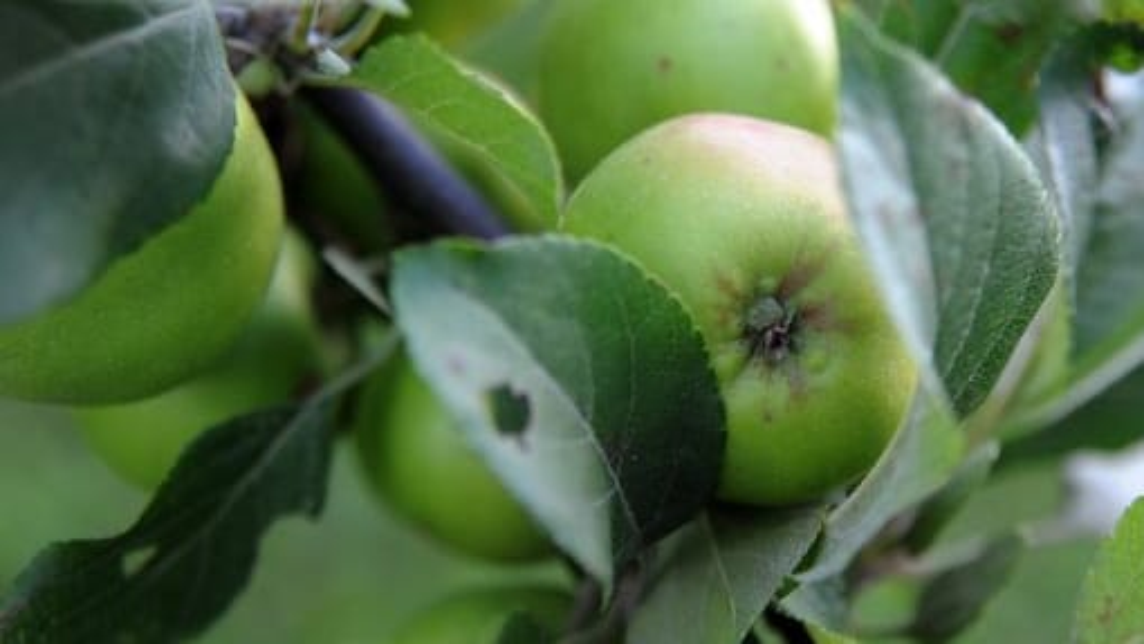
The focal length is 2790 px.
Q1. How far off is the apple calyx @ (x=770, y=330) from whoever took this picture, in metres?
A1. about 0.438 metres

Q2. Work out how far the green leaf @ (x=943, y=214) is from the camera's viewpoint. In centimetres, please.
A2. about 38.6 centimetres

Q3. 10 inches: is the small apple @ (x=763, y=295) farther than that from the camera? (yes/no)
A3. yes

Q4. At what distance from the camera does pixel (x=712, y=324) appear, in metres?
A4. about 0.437 metres

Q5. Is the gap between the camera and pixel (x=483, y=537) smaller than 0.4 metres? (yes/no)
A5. no

